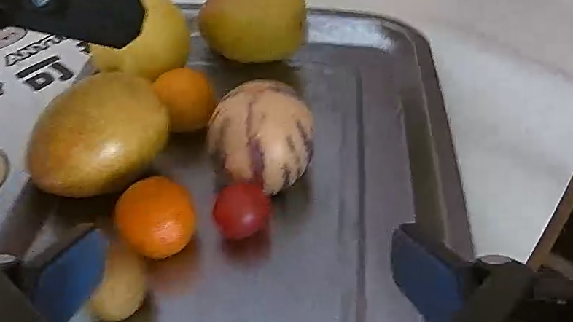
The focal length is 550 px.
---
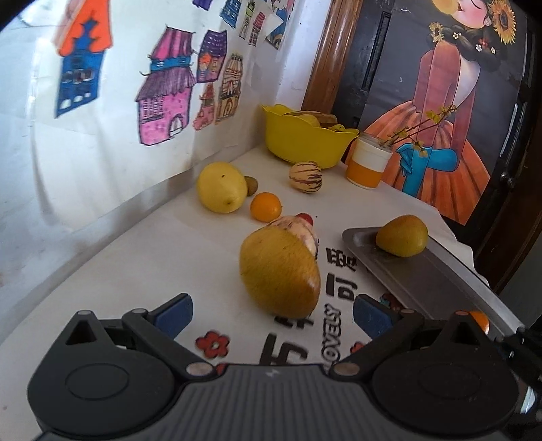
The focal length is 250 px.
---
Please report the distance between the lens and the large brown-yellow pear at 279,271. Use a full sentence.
From the lens, the large brown-yellow pear at 279,271 is about 15.8 centimetres away.
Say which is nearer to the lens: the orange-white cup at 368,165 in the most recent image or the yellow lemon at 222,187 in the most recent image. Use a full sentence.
Depth-wise, of the orange-white cup at 368,165 in the most recent image and the yellow lemon at 222,187 in the most recent image, the nearer is the yellow lemon.
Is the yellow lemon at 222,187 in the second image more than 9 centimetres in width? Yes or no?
No
